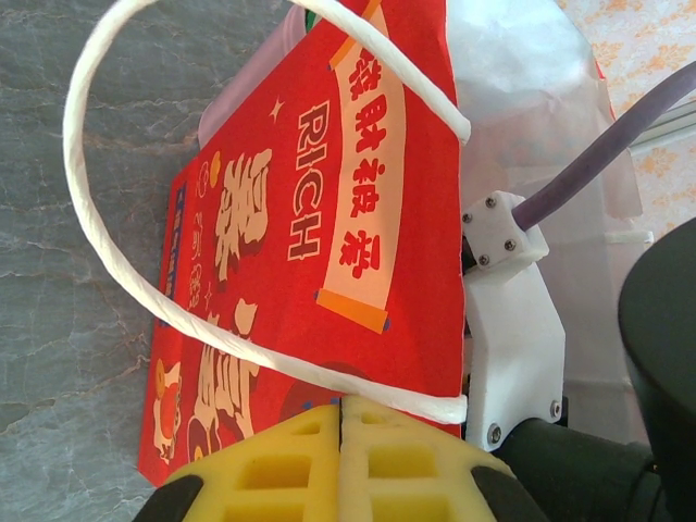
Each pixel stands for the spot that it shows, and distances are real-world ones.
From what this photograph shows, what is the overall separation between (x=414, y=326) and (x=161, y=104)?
0.325m

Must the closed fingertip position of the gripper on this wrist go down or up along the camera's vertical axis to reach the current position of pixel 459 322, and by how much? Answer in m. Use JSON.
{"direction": "up", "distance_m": 0.021}

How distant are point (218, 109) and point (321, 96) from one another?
213mm

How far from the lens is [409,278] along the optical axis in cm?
11.1

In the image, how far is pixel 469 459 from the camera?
0.064 m

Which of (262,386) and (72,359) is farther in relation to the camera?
(72,359)

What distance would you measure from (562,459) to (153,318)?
276mm

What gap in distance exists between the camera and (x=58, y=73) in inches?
11.92

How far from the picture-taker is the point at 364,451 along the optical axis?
0.068 metres

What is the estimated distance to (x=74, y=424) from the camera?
268 millimetres

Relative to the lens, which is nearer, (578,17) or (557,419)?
(557,419)

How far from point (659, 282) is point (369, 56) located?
0.108m

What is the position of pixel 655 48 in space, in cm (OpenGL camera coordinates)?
(43.9, 30.0, -59.6)

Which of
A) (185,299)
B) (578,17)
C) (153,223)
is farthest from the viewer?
(578,17)

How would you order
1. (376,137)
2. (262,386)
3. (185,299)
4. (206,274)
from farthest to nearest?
(185,299), (206,274), (262,386), (376,137)

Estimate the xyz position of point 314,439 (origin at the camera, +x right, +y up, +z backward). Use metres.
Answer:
(-0.005, -0.030, -0.072)

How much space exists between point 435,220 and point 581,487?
84 mm

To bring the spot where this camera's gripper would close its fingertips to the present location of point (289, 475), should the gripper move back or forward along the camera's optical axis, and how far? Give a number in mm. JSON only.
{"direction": "back", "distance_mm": 24}

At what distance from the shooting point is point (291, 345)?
0.476 ft

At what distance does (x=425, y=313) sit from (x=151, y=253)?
0.883ft

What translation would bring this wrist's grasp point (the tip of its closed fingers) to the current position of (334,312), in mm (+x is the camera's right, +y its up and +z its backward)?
(-4, 19, -38)

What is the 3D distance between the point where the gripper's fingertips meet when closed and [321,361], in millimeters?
38

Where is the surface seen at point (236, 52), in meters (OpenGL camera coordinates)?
(-0.101, 0.200, -0.405)

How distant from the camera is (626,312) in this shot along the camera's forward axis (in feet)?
0.219

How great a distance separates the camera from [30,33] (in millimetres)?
297

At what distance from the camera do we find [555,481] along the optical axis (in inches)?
4.76

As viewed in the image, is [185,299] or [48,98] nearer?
[185,299]
